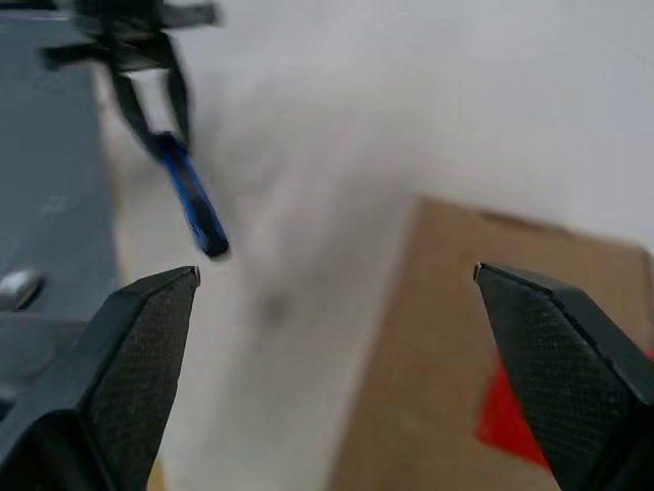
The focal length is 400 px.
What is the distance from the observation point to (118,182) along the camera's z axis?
0.893ft

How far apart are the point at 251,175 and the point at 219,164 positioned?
0.028 meters

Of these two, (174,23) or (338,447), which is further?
(174,23)

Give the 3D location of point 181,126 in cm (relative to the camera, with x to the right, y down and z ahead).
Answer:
(-8.2, -7.0, 24.1)

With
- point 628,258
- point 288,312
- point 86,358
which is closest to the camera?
point 86,358

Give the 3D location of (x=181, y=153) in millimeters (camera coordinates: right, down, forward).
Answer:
(-79, -52, 234)

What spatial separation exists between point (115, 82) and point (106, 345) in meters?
0.209

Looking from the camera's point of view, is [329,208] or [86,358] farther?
[329,208]

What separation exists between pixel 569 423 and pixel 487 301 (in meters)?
0.035

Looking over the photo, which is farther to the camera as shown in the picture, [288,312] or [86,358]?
[288,312]

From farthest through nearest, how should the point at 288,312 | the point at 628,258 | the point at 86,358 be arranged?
the point at 288,312
the point at 628,258
the point at 86,358

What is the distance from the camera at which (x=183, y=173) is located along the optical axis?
0.737 ft

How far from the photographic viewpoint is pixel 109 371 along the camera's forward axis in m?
0.058

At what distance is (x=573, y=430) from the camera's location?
0.066m

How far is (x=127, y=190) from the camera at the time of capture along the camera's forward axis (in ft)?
0.886

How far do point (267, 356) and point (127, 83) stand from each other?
0.169 meters

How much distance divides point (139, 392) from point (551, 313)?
0.236 feet

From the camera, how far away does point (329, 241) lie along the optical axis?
246 mm

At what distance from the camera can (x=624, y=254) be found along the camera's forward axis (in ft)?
0.523

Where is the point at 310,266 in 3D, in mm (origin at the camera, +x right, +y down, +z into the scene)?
(-5, 13, 238)

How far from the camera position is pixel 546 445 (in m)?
0.073

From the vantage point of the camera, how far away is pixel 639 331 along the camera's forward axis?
0.142 metres

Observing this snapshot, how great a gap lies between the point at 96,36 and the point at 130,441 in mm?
233
